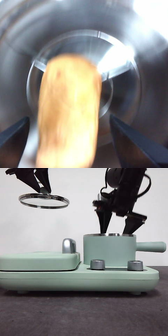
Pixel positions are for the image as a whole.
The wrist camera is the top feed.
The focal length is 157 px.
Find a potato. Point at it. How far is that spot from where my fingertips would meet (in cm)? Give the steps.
Where the fingertips would meet: at (70, 121), depth ≈ 12.3 cm
Potato: at (70, 112), depth ≈ 10.5 cm
Ahead = object depth - fingertip depth = 10.5 - 12.3 = -1.8 cm
Right of the fingertips ≈ 0.0 cm
Down from the fingertips ≈ -1.0 cm
Total distance = sqrt(ahead^2 + right^2 + down^2) = sqrt((-1.8)^2 + 0.0^2 + (-1.0)^2) = 2.1 cm
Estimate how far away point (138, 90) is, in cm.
18.6
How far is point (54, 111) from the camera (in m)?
0.11
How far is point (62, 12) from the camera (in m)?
0.16
